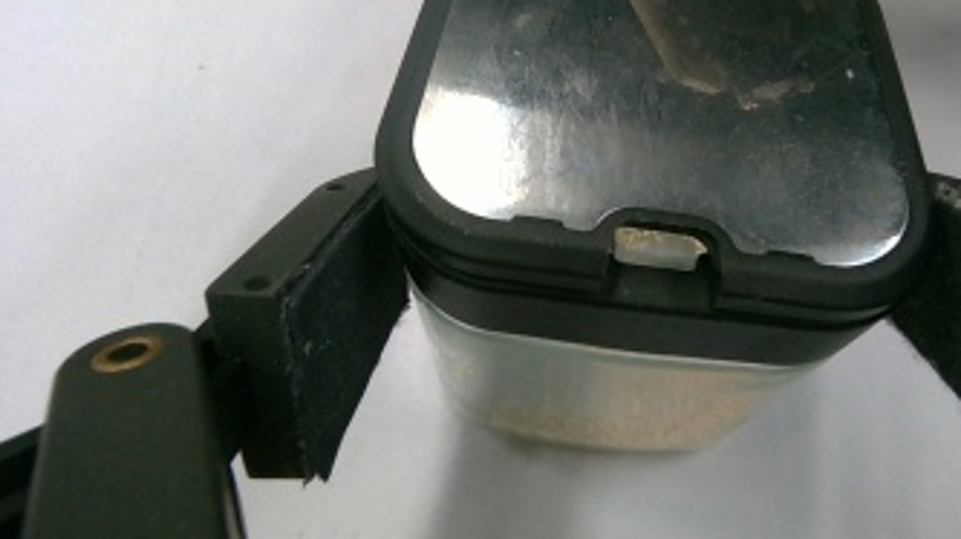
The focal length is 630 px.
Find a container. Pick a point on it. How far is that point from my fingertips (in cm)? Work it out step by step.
Where the fingertips would meet: pixel (636, 229), depth ≈ 11.2 cm
Container: pixel (653, 180), depth ≈ 7.5 cm
Forward = object depth - fingertip depth = 7.5 - 11.2 = -3.7 cm
Right of the fingertips ≈ -0.2 cm
Down from the fingertips ≈ -0.8 cm
Distance = sqrt(forward^2 + right^2 + down^2) = sqrt((-3.7)^2 + (-0.2)^2 + (-0.8)^2) = 3.8 cm
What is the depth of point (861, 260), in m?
0.078
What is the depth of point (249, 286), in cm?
6.8
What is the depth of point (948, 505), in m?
0.144
